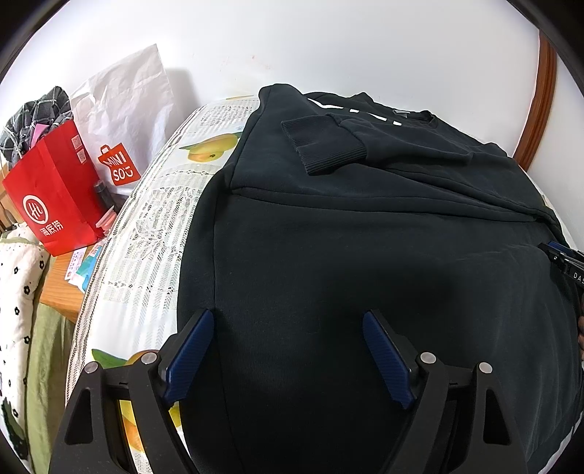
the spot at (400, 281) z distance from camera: 12.2 cm
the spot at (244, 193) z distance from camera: 15.7 cm
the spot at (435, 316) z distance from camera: 10.9 cm
